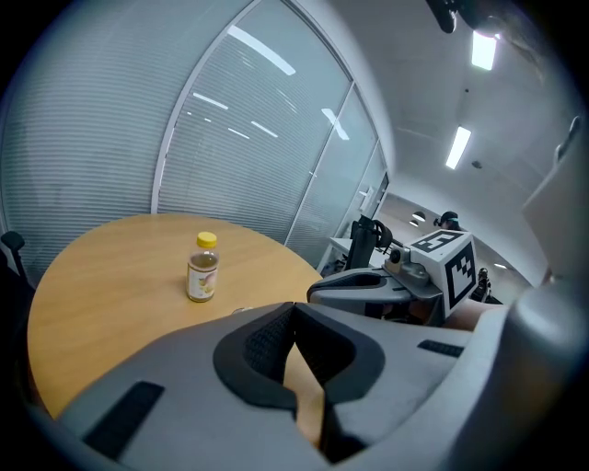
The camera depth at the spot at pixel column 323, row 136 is 106.5 centimetres.
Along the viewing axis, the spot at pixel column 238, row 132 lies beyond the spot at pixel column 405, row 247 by 51.3 centimetres.
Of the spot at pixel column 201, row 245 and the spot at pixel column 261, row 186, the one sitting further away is the spot at pixel column 261, row 186.
